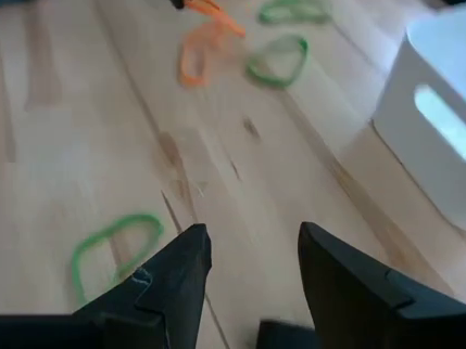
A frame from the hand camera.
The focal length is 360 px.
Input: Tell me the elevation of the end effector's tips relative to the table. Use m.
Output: 0.117
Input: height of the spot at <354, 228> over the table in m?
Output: 0.000
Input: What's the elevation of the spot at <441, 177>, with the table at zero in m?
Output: 0.024
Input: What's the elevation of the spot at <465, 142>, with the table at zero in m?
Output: 0.052
